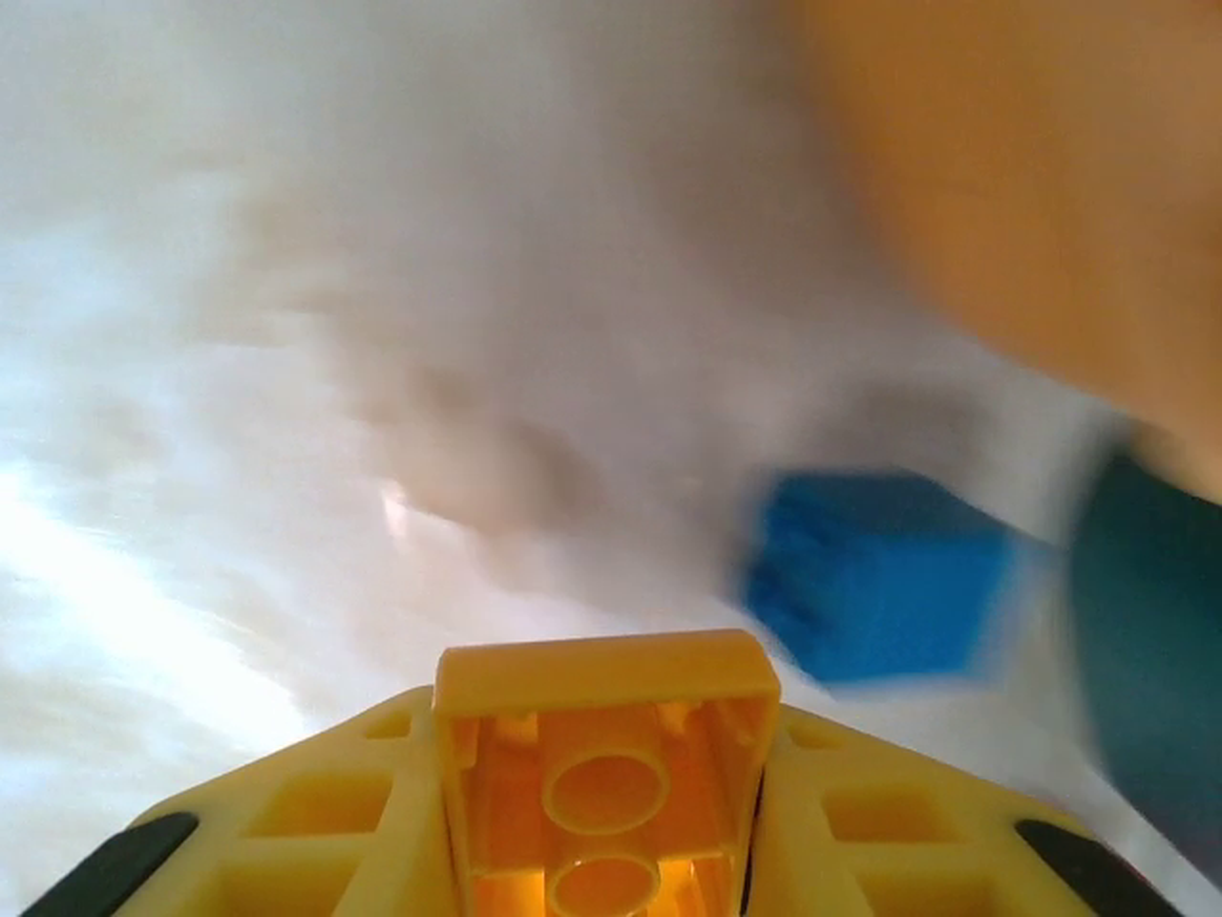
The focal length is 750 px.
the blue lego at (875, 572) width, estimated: 5 centimetres.
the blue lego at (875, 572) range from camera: 13 centimetres.
